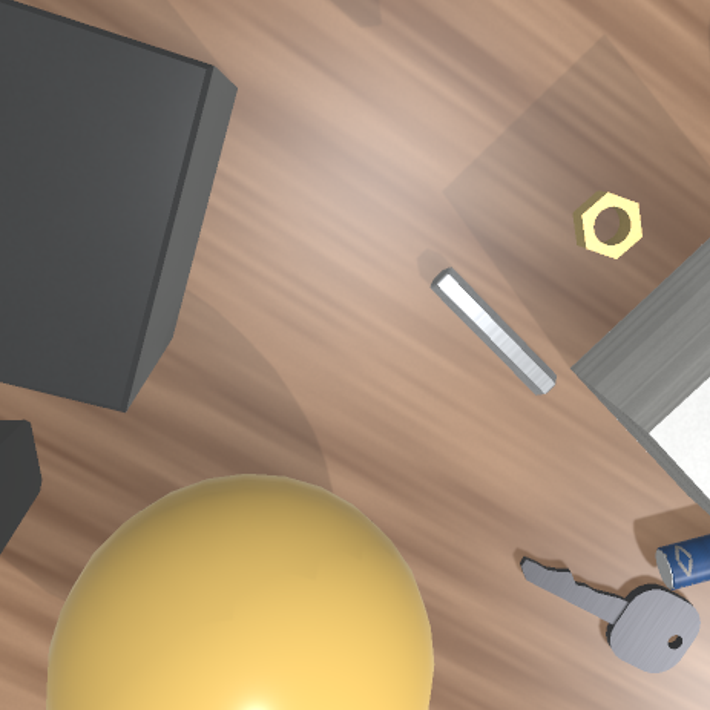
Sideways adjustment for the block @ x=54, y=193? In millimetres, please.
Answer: left by 51
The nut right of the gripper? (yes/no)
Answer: Yes
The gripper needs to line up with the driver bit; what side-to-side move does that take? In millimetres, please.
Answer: right by 20
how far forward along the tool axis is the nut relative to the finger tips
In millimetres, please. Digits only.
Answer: 76
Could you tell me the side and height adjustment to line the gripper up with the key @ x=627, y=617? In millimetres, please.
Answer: right by 56 / down by 84
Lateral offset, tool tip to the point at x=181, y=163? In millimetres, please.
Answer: left by 33
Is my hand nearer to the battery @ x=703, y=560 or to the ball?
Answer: ball
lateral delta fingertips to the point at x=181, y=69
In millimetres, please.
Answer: left by 32
